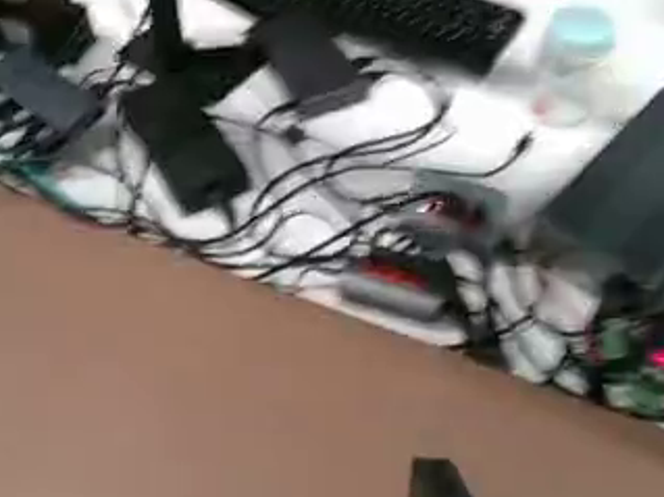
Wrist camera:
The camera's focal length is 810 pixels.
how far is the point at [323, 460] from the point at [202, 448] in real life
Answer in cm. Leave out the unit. 10.0
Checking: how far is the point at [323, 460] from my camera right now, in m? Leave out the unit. 0.670
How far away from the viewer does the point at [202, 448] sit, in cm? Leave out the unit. 67.3
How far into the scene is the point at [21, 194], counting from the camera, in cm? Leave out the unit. 84.4
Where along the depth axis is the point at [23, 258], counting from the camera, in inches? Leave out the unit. 31.1
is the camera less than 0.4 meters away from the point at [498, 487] no
